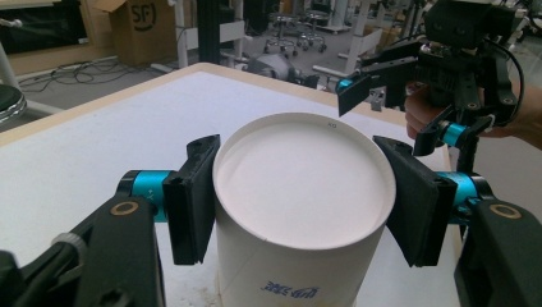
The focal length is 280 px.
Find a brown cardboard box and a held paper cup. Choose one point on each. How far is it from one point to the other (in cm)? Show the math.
Brown cardboard box: at (137, 22), depth ≈ 222.8 cm
Held paper cup: at (301, 211), depth ≈ 8.2 cm
Difference across the image ≈ 153.2 cm
Depth difference = 222.8 − 8.2 = 214.6 cm
Straight-line distance = √(difference across the image² + depth difference²) = √(153.2² + 214.6²) = 263.7 cm
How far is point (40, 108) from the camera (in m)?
1.57
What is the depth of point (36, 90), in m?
1.89
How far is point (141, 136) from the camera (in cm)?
37.9
